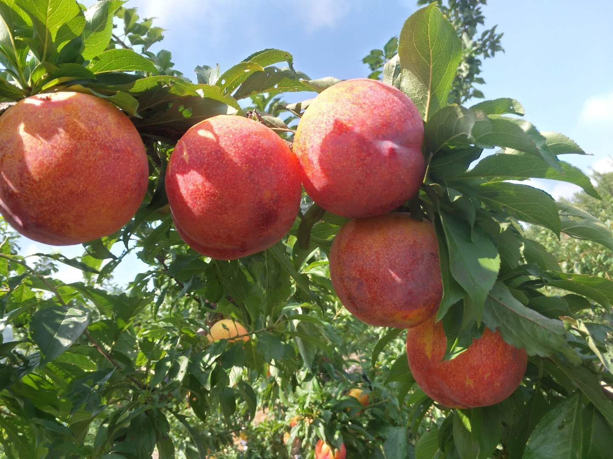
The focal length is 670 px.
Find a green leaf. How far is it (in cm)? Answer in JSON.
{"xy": [530, 170], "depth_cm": 31.1}
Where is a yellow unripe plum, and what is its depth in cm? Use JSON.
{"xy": [226, 331], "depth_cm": 75.5}
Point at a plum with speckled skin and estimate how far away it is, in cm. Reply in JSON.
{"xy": [232, 187], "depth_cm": 30.0}
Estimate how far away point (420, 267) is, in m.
0.32
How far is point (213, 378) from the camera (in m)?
0.48
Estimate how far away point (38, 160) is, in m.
0.28
